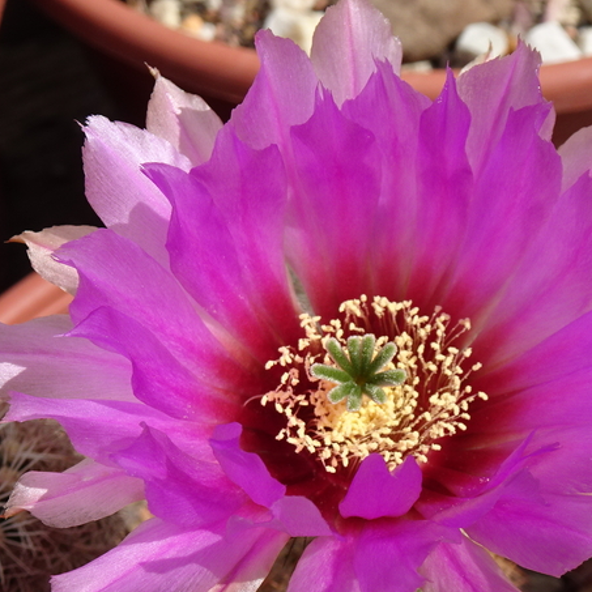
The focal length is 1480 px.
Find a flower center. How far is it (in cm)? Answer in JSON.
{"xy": [374, 384], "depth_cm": 15.6}
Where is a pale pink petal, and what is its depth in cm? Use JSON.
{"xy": [147, 571], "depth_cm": 13.7}
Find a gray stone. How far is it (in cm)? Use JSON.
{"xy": [434, 0], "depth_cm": 25.0}
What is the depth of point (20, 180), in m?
0.28
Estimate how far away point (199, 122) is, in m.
0.15
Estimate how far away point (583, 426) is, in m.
0.14
